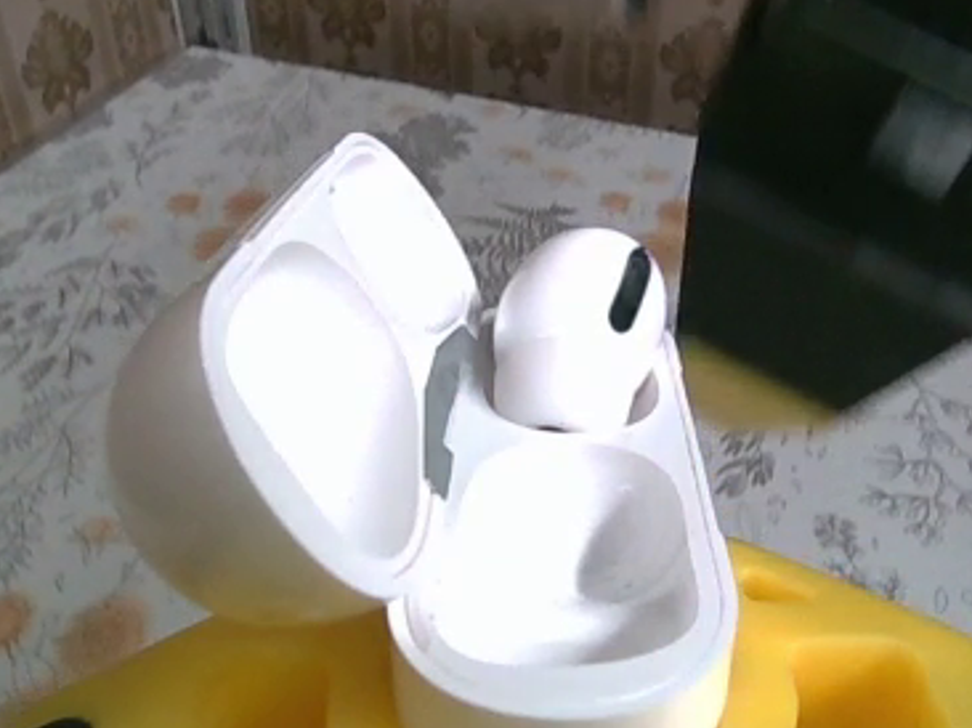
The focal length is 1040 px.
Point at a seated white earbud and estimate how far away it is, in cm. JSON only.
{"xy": [574, 325], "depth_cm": 8.5}
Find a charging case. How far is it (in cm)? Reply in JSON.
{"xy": [567, 657], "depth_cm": 6.1}
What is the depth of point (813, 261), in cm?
18.3
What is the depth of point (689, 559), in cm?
6.7
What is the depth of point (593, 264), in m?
0.09
